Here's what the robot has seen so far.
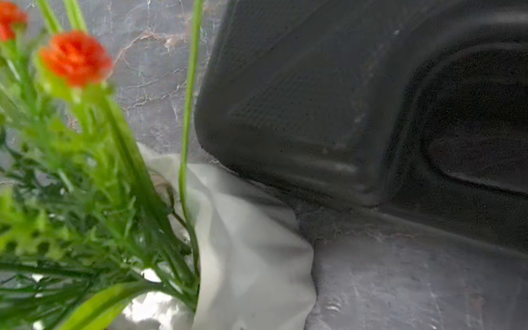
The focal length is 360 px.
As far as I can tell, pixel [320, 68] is 10.8 cm from the camera.
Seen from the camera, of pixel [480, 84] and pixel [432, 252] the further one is pixel [432, 252].
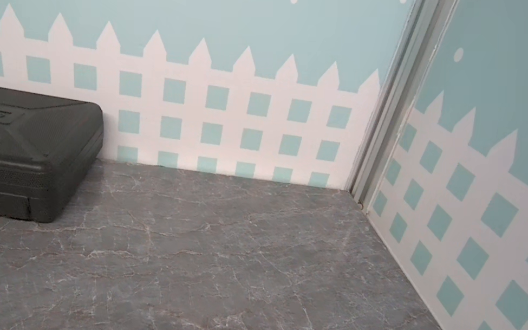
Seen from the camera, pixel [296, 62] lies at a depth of 52.0 cm.
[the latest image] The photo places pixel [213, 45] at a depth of 49.1 cm.
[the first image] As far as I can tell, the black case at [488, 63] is 10.6 cm from the camera.
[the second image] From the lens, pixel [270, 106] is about 53.4 cm away.
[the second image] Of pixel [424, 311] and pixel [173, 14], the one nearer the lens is pixel [424, 311].
